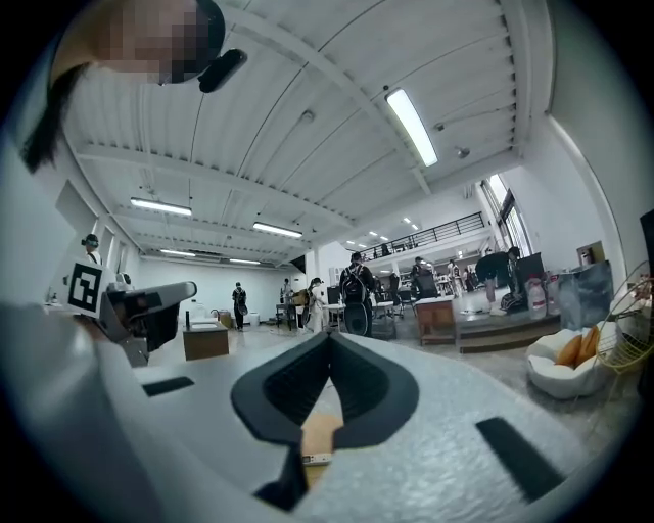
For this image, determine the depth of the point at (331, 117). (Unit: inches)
54.4
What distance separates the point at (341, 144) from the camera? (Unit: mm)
1756
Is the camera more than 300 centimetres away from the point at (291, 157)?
no
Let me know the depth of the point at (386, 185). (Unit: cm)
262.3
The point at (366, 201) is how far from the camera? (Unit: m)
3.128
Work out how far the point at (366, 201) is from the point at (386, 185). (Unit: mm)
600
